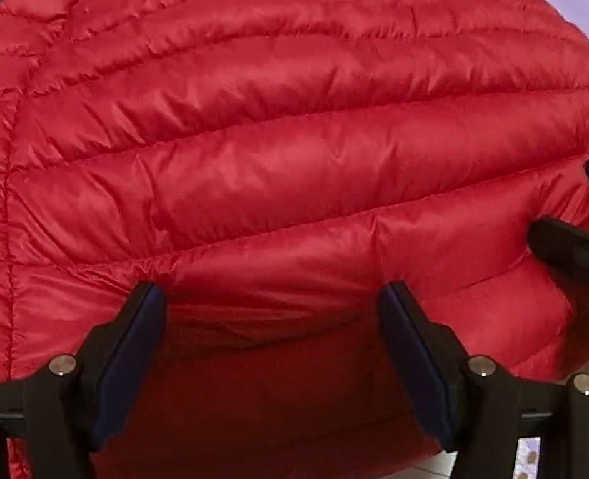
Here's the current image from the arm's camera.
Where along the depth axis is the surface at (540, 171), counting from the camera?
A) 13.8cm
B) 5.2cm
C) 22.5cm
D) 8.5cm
A
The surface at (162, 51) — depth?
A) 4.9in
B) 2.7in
A
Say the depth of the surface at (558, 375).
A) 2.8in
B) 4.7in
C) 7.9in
B
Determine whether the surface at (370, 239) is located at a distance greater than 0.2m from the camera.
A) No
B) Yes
A
